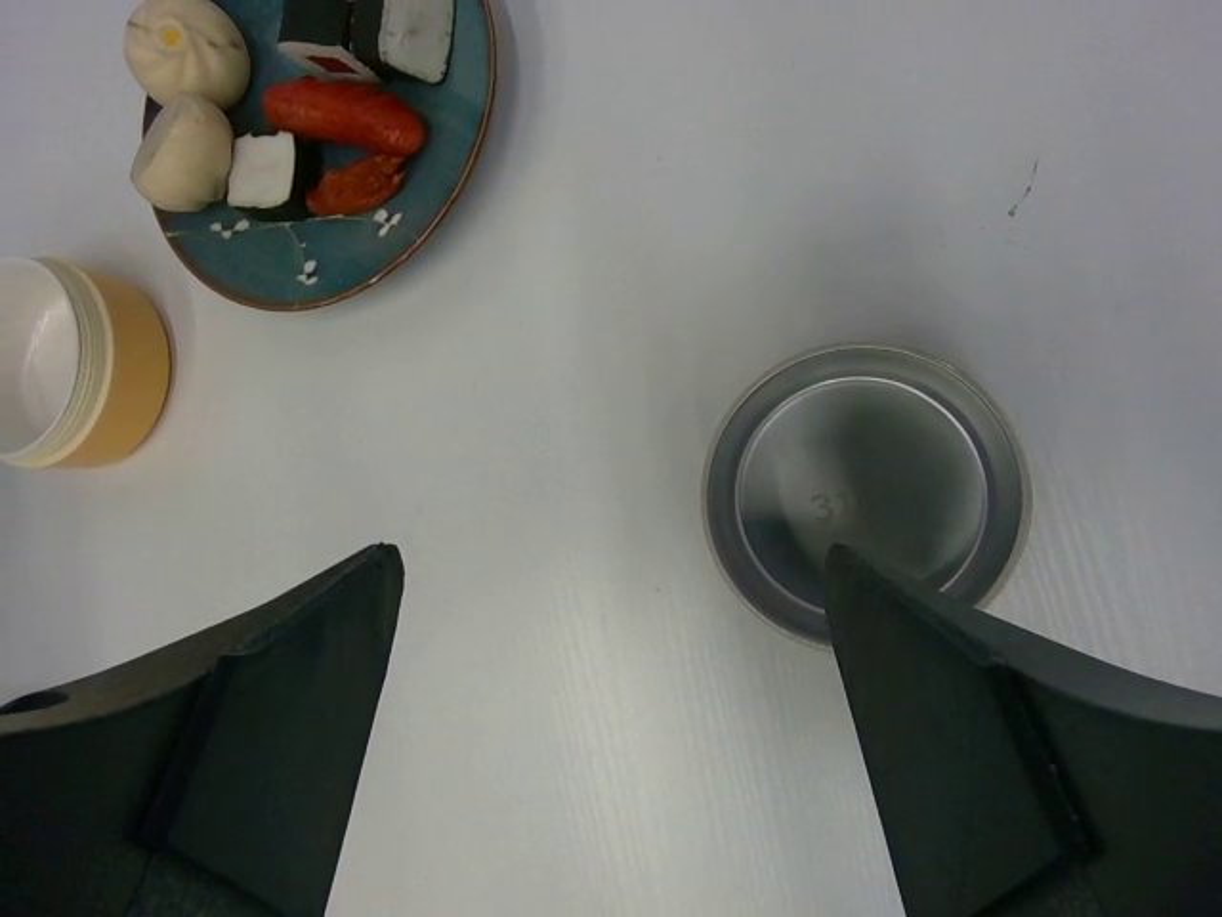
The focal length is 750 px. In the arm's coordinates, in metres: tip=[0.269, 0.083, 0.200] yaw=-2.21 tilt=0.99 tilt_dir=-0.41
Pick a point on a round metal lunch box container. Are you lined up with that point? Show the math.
Round metal lunch box container: at (871, 449)
Spot straight below the gripper: (753, 544)
Gap right in the picture ≈ 0.048 m
Gap up in the picture ≈ 0.038 m
Picture right, in the arm's axes = (cos(yaw), sin(yaw)) = (cos(-2.21), sin(-2.21)) = (-0.597, -0.803)
Picture up, in the arm's axes = (-sin(yaw), cos(yaw)) = (0.803, -0.597)
Move = gap right · picture right + gap up · picture up = 0.048 · (-0.597, -0.803) + 0.038 · (0.803, -0.597) = (0.002, -0.061) m
New position = tip + move = (0.269, 0.083) + (0.002, -0.061) = (0.271, 0.022) m
Length of the move = √(0.002² + (-0.061)²) = 0.061 m
Lined up (within 0.02 m)? 0.061 ≥ 0.02, so no
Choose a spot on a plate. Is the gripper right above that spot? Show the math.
Plate: at (298, 266)
Spot straight below the gripper: (753, 544)
Gap right in the picture ≈ -0.228 m
Gap up in the picture ≈ 0.143 m
Picture right, in the arm's axes = (cos(yaw), sin(yaw)) = (cos(-2.21), sin(-2.21)) = (-0.597, -0.803)
Picture up, in the arm's axes = (-sin(yaw), cos(yaw)) = (0.803, -0.597)
Move = gap right · picture right + gap up · picture up = -0.228 · (-0.597, -0.803) + 0.143 · (0.803, -0.597) = (0.251, 0.098) m
New position = tip + move = (0.269, 0.083) + (0.251, 0.098) = (0.520, 0.181) m
Length of the move = √(0.251² + 0.098²) = 0.269 m
Lined up (within 0.02 m)? 0.269 ≥ 0.02, so no
